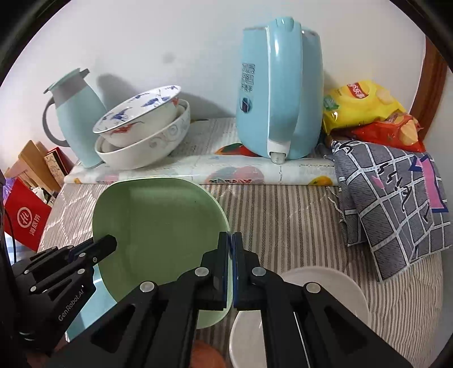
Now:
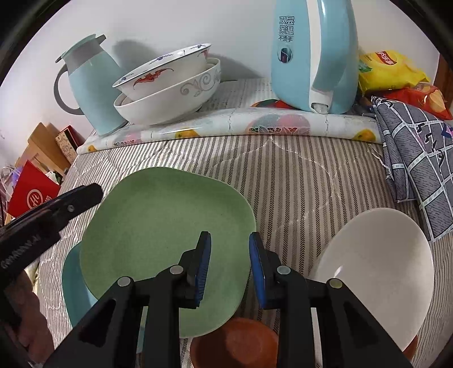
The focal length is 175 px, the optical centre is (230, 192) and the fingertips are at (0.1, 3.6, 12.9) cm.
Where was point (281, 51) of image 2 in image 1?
[242, 101]
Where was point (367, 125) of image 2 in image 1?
[324, 171]
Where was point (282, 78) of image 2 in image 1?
[243, 127]
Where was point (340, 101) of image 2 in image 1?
[299, 147]
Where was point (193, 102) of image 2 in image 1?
[161, 152]
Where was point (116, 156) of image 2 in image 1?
[99, 192]
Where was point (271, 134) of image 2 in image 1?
[229, 183]
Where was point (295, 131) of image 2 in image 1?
[250, 182]
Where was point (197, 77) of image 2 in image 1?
[165, 130]
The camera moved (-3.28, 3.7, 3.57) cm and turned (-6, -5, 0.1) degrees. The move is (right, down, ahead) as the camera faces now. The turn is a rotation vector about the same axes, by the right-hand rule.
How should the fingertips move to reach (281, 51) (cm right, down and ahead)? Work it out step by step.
Same point in image 1: (242, 101)
Lens distortion: too large to triangulate
Depth ≈ 17.1 cm
Right of the camera ≈ 6.9 cm
Down from the camera ≈ -19.1 cm
Offset = (right, down, depth) − fingertips = (6.9, -19.1, 17.1) − (0.1, 3.6, 12.9) = (6.8, -22.7, 4.2) cm
Between the fingers? no
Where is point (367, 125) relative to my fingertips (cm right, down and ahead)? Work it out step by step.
Same point in image 1: (324, 171)
Lens distortion: too large to triangulate
Depth ≈ 16.4 cm
Right of the camera ≈ 18.2 cm
Down from the camera ≈ -8.9 cm
Offset = (right, down, depth) − fingertips = (18.2, -8.9, 16.4) − (0.1, 3.6, 12.9) = (18.1, -12.5, 3.5) cm
Between the fingers? no
